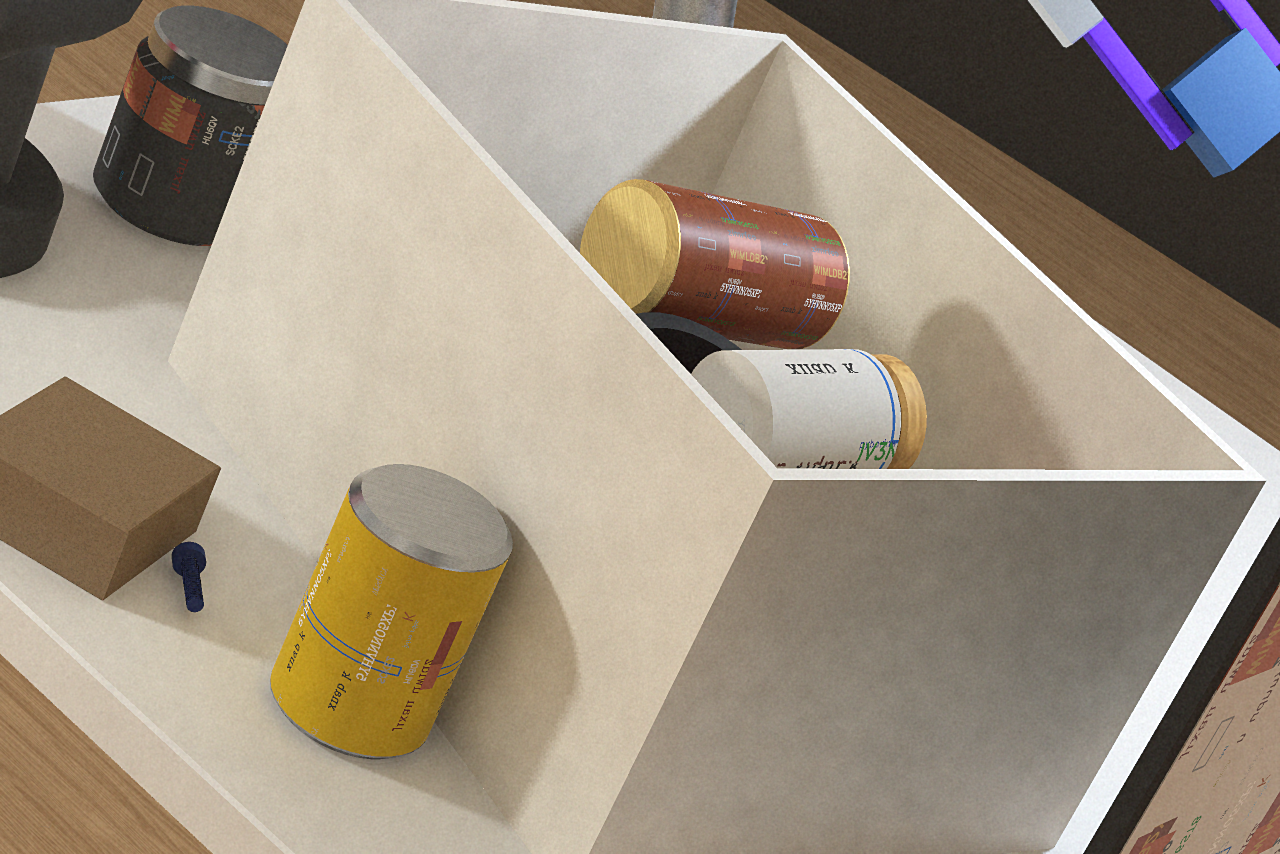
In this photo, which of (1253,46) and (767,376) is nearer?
(767,376)

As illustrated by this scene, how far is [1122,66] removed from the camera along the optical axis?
1.66 metres

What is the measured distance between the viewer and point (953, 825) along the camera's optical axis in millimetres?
1466

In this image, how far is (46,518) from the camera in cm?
138.3

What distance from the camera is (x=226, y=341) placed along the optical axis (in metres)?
1.55

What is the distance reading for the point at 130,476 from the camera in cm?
141.0

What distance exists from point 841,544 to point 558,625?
5.25 inches

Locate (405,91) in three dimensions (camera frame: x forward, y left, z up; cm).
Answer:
(143.3, 10.6, 15.2)

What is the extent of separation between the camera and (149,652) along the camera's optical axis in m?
1.37

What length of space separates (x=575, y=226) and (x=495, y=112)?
0.10 metres

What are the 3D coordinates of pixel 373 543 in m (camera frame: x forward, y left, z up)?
(1.316, 0.111, -0.048)

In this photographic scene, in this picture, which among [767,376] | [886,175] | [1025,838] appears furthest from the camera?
[886,175]

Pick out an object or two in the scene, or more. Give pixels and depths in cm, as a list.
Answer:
- box (95, 487): 139.1 cm
- bolt (190, 572): 141.4 cm

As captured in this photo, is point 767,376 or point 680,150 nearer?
point 767,376

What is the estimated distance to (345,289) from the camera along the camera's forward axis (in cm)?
146.8

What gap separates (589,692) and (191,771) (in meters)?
0.17

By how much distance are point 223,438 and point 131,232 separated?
0.631 feet

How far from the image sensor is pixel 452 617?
133.2 centimetres
